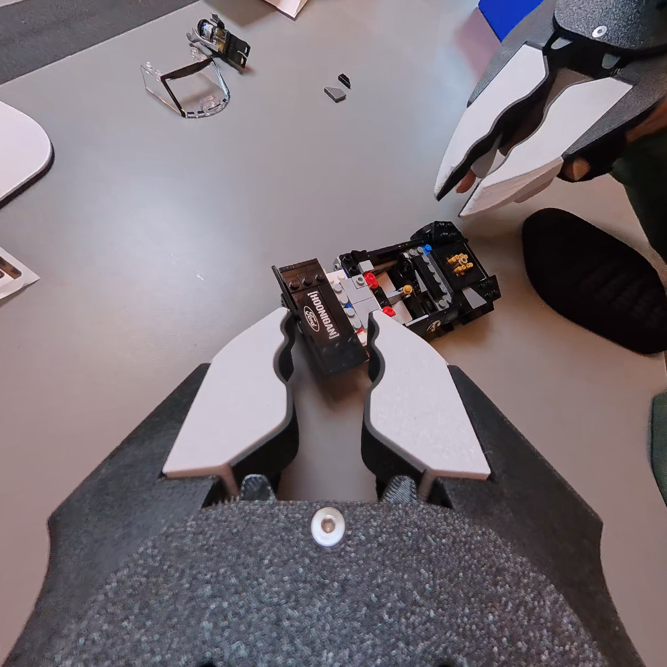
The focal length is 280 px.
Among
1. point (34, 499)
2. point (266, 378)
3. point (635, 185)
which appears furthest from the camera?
point (635, 185)

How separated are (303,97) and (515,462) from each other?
1.014ft

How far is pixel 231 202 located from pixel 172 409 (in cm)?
15.7

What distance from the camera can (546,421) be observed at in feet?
0.692

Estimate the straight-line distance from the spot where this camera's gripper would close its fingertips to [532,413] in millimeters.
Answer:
177

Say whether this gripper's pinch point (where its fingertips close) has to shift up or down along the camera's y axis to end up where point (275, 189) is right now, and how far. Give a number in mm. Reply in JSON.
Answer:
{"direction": "up", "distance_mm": 95}

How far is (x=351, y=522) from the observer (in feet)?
0.163

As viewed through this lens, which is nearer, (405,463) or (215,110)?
(405,463)

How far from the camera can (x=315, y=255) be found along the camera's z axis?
0.194m

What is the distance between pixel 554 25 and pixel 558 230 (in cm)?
16.9

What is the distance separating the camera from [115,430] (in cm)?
12.5

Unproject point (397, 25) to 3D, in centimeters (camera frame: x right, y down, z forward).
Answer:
(8.2, -39.5, 35.9)

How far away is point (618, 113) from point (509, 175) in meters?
0.052

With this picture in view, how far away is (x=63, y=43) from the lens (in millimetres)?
186

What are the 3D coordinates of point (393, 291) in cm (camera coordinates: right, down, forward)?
(4.0, -2.9, 18.9)

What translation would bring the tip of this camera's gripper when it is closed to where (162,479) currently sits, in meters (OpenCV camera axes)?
(-0.035, 0.040, -0.084)

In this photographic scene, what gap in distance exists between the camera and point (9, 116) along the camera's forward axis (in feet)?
0.505

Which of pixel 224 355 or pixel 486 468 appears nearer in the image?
pixel 486 468

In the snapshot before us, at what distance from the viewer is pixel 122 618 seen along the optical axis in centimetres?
3.9

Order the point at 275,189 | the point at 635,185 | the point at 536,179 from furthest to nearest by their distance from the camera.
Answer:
1. the point at 635,185
2. the point at 275,189
3. the point at 536,179

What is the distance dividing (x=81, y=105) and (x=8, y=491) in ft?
0.710

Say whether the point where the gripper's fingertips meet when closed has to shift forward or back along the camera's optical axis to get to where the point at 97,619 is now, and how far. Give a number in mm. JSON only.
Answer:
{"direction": "back", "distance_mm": 105}

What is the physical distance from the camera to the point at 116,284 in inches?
5.74

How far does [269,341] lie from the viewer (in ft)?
0.337

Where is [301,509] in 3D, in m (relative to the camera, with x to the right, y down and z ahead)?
(-0.006, 0.032, 0.051)

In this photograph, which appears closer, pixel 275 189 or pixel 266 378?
pixel 266 378
